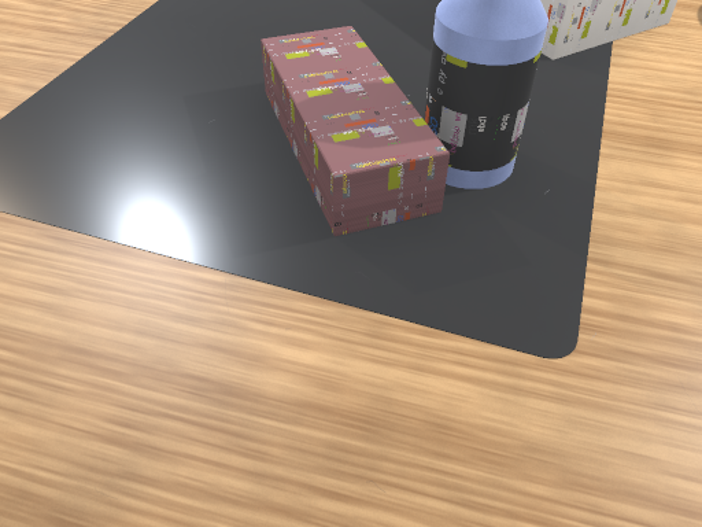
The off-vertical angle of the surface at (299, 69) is 90°.
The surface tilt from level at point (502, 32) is 56°.
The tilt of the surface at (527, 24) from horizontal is 56°.
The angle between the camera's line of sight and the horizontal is 46°.
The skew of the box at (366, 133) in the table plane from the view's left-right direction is 71°.
